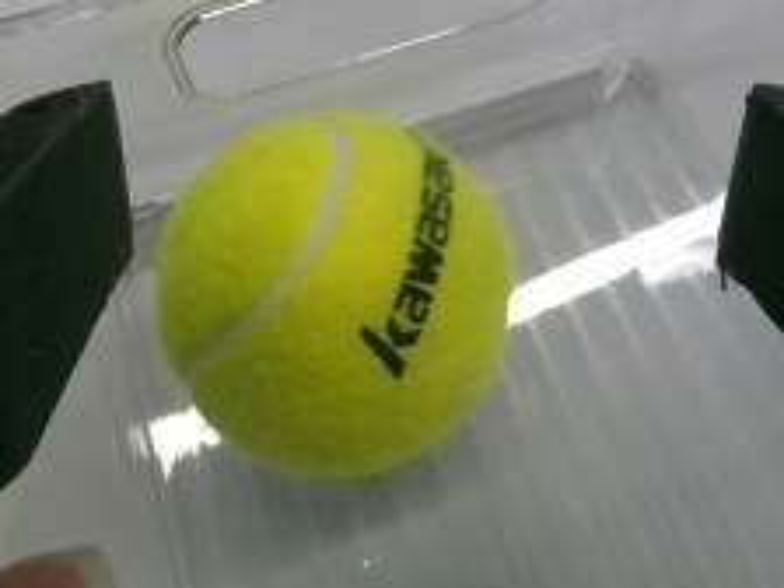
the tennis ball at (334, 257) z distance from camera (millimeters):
112
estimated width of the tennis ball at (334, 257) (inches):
2
